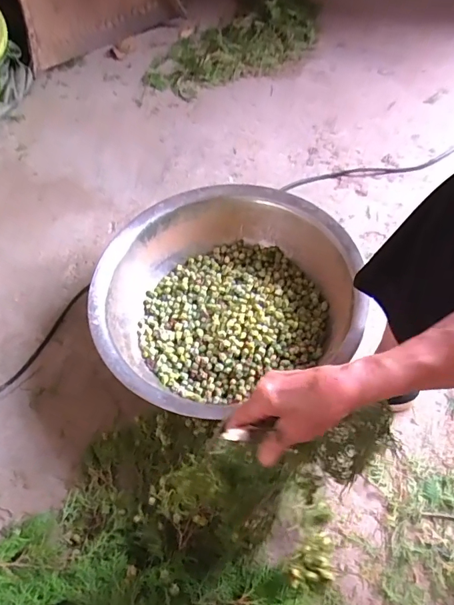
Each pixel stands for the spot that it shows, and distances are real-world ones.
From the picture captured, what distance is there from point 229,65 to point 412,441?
107.5 cm

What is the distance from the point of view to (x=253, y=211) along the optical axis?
0.819 m

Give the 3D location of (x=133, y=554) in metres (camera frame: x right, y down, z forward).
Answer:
(-0.134, 0.359, 0.579)

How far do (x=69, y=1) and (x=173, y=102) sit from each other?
0.419 meters

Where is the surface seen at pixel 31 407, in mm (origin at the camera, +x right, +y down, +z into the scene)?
(-341, 184, 734)

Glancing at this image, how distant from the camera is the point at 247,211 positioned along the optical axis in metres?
0.820

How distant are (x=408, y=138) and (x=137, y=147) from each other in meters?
0.661

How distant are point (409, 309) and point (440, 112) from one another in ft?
2.595

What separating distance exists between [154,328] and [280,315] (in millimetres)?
233

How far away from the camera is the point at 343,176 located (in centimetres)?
100.4

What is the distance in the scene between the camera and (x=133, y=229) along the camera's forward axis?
76.9 cm

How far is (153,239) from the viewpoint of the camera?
81.0 centimetres

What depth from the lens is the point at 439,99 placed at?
1.118 metres

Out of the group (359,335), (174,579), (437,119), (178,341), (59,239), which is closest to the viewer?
(174,579)

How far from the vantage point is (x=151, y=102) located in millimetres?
1198

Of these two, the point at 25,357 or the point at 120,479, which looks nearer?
the point at 120,479

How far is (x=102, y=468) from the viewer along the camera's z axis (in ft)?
2.174

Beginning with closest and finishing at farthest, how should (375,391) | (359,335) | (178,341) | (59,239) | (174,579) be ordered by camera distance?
(375,391) → (174,579) → (359,335) → (178,341) → (59,239)

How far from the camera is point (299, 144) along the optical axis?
1072 millimetres

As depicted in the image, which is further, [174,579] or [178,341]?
[178,341]

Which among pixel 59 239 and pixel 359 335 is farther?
pixel 59 239

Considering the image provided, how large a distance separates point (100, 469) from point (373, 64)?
1.249 meters

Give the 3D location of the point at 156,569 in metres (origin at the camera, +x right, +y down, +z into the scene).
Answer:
(-0.094, 0.353, 0.537)
